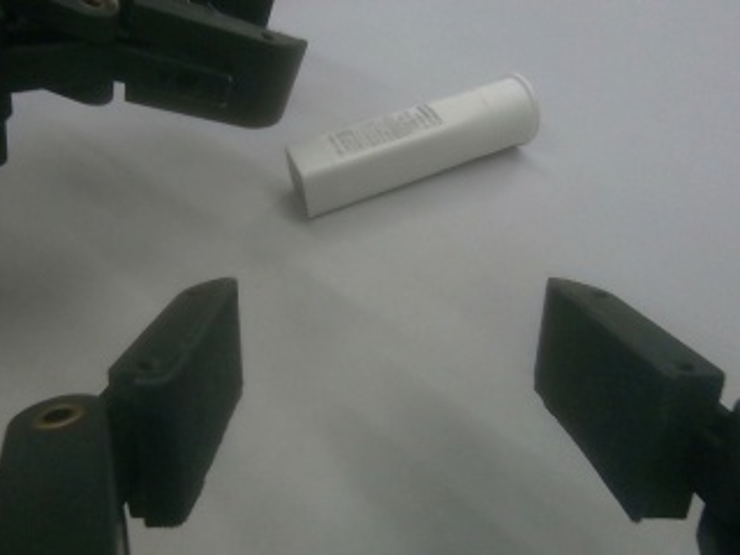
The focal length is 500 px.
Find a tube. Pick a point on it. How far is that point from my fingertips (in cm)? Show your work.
Where the fingertips would meet: pixel (385, 306), depth ≈ 11.2 cm
Tube: pixel (412, 142), depth ≈ 16.9 cm
Ahead = object depth − fingertip depth = 16.9 − 11.2 = 5.7 cm
Right of the fingertips ≈ 1.4 cm
Down from the fingertips ≈ -5.2 cm
Total distance = √(ahead² + right² + down²) = √(5.7² + 1.4² + (-5.2)²) = 7.8 cm
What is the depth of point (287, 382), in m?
0.138
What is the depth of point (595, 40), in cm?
24.4
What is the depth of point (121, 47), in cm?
10.7
